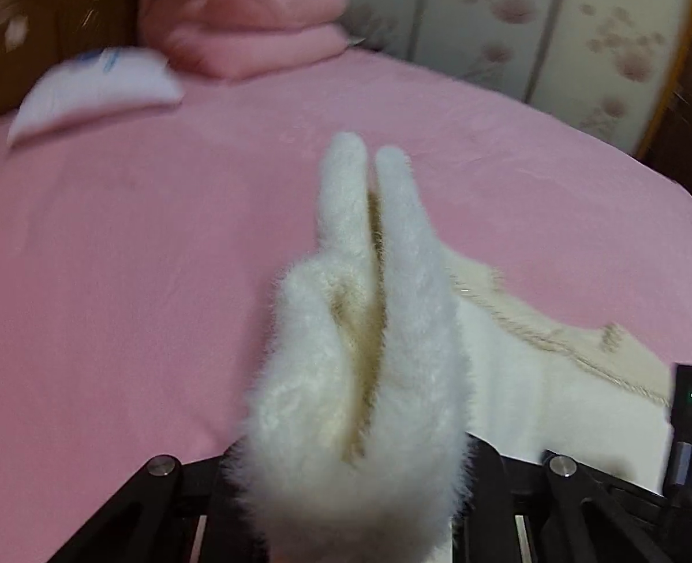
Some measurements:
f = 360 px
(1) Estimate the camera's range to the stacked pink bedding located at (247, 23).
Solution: Approx. 79.5 centimetres
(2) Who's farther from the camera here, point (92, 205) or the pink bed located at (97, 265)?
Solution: Point (92, 205)
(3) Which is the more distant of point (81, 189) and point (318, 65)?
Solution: Point (318, 65)
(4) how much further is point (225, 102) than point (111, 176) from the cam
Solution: Approx. 21.1 centimetres
